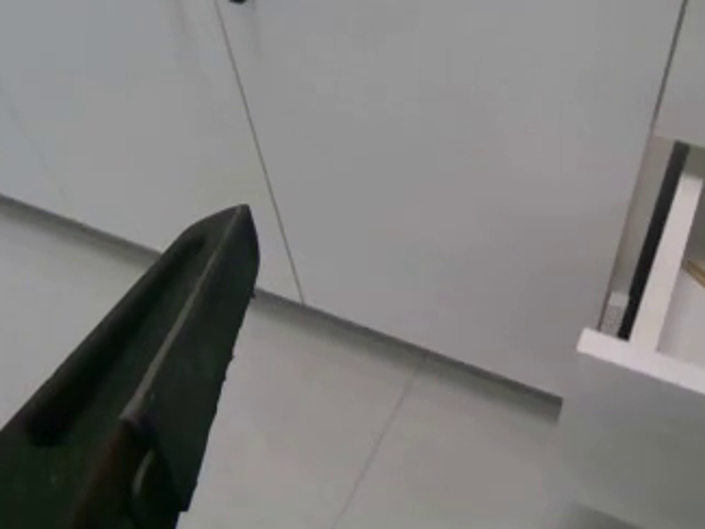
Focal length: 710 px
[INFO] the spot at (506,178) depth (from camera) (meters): 0.627
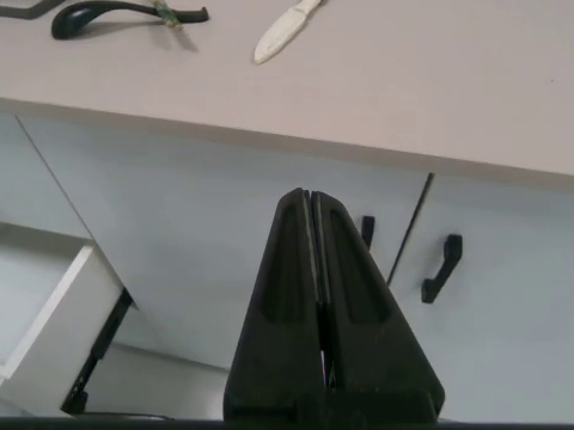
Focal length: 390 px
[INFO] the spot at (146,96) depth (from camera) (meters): 0.353
